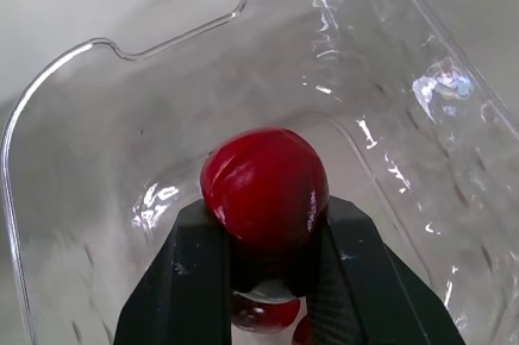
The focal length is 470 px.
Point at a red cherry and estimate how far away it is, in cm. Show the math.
Pixel: (263, 182)
Endpoints: (230, 139), (307, 236)
Size in the image = √((307 − 230)² + (236 − 139)²) = 124 px
Real size ≈ 2.1 cm
Distance from the camera = focal length × real size ÷ size in the image = 470 × 2.1 ÷ 124 = 8.0 cm
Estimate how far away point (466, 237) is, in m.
0.178
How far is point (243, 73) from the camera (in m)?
0.227
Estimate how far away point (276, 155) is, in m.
0.078
